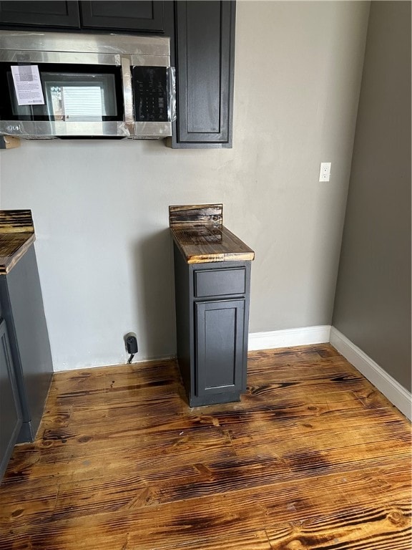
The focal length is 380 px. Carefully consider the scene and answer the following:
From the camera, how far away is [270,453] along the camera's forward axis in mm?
1796

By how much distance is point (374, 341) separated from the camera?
2.28 meters

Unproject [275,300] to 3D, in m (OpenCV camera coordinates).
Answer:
(0.48, 0.17, 2.61)

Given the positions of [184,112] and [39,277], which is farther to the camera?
[39,277]

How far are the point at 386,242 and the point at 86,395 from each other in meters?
1.92

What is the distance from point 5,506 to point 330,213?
2320 mm

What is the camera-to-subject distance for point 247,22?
2.03m

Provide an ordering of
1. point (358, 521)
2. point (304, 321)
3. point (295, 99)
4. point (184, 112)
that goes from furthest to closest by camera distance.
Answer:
point (304, 321), point (295, 99), point (184, 112), point (358, 521)

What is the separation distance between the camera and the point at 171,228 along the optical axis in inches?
90.4

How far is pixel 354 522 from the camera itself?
148 centimetres

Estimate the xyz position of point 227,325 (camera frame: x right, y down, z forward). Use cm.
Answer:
(11, 26, 196)

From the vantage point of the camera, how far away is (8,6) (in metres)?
1.58

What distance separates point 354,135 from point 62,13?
1.72 meters

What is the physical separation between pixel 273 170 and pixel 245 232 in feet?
1.35

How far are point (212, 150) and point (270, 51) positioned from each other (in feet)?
2.01

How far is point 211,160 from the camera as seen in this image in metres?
2.22

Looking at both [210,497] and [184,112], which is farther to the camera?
[184,112]

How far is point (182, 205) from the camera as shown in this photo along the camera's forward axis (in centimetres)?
227

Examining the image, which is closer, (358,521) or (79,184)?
(358,521)

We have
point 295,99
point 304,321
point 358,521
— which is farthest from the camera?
point 304,321

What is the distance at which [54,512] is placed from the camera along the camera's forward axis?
4.97 feet

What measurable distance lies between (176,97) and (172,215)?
669 mm

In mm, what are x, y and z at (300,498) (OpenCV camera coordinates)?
(391, 922, 1574)
